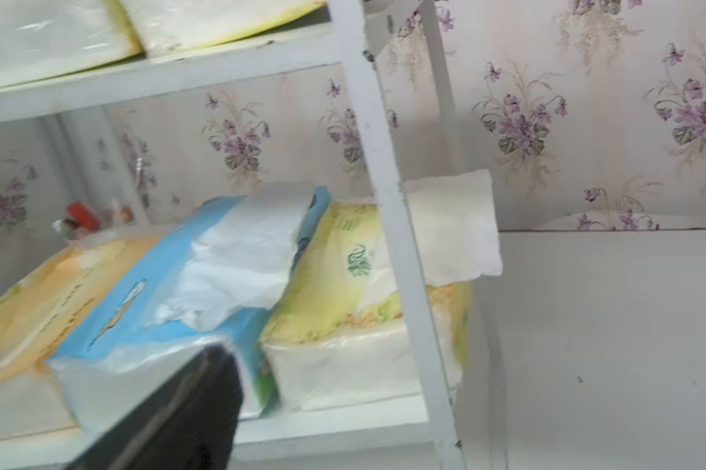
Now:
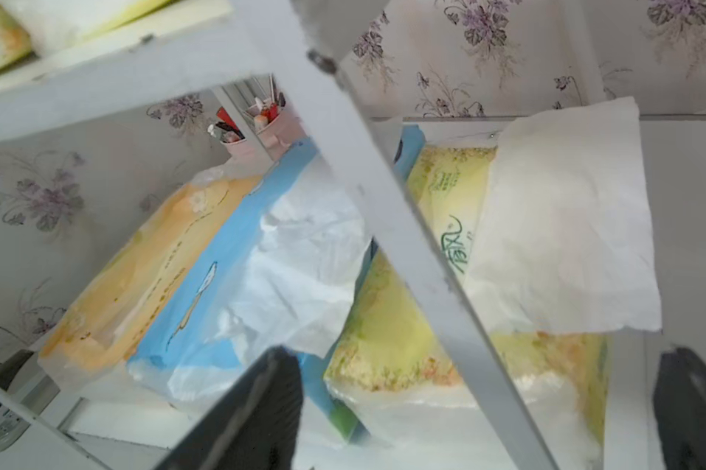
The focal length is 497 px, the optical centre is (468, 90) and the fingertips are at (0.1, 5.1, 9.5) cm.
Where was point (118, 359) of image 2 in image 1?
[21, 370]
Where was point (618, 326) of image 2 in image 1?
[477, 275]
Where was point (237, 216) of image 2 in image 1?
[159, 248]
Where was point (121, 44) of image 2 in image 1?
[249, 44]
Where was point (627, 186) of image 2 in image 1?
[483, 217]
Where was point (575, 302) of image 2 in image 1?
[450, 271]
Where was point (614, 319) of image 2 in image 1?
[475, 273]
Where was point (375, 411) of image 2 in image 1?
[296, 365]
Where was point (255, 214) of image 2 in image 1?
[184, 242]
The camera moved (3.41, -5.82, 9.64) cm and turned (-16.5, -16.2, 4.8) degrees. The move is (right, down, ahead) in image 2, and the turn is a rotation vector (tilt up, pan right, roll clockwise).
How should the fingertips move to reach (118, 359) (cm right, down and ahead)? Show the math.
Match in image 1: (21, 370)
Lens distortion: small
With the camera's turn undone = (21, 370) rotated by (16.5, 16.2, -4.8) degrees = (270, 196)
Disparity in y = 196 - 359 = -163 px
Pixels from centre = 196 - 90 = 106 px
Depth = (focal length * move down - pixels from centre * move ahead) / disparity = (497 * (-5.82) - 106 * 9.64) / (-163) = (-2892.54 - 1021.84) / (-163) = -3914.38 / (-163) = 24.0 cm
Right of the camera ~ -17.0 cm
Down from the camera ~ 12.1 cm
From the fingertips = (right, down, depth) - fingertips = (-17.0, 12.1, 24.0) - (0.1, 5.1, 9.5) = (-17.1, 7.0, 14.5) cm
Would the fingertips close on that exact spot? no
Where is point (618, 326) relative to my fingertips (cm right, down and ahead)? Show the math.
Match in image 1: (477, 275)
Lens distortion: small
With the camera's turn undone = (477, 275) rotated by (16.5, 16.2, -4.8) degrees = (627, 121)
Disparity in y = 121 - 326 = -205 px
Pixels from centre = 121 - 90 = 31 px
Depth = (focal length * move down - pixels from centre * move ahead) / disparity = (497 * (-5.82) - 31 * 9.64) / (-205) = (-2892.54 - 298.84) / (-205) = -3191.38 / (-205) = 15.6 cm
Right of the camera ~ 4.7 cm
Down from the camera ~ 6.9 cm
From the fingertips = (right, down, depth) - fingertips = (4.7, 6.9, 15.6) - (0.1, 5.1, 9.5) = (4.6, 1.8, 6.1) cm
Would the fingertips close on that exact spot? no
